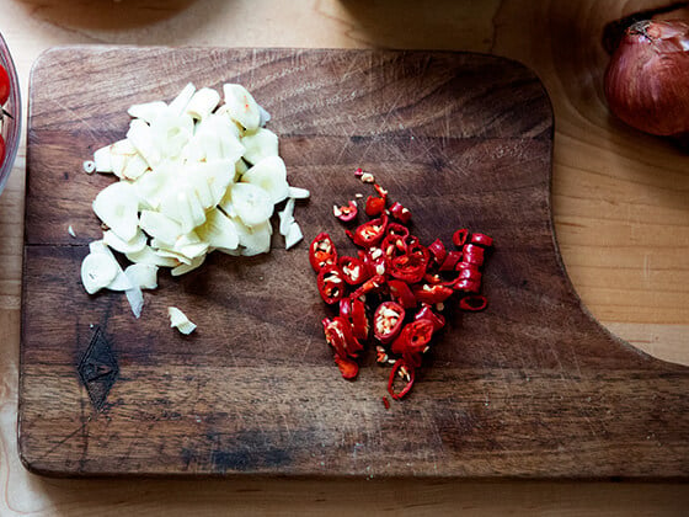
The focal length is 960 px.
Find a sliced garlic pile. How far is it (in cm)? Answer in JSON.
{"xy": [187, 190], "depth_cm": 38.8}
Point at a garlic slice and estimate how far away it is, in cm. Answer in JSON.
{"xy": [118, 208], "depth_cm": 39.5}
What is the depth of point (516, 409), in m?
0.396
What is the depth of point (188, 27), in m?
0.430
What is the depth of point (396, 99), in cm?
41.1
